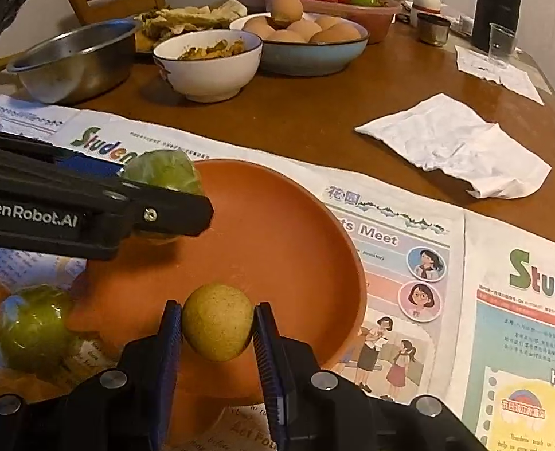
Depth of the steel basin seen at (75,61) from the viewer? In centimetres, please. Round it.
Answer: 31
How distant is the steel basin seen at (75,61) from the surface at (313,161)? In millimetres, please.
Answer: 278
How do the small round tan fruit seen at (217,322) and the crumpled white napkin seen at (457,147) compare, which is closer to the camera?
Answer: small round tan fruit
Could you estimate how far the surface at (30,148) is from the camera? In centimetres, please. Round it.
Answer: 14
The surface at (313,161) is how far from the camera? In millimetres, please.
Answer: 277
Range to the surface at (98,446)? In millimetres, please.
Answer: 49
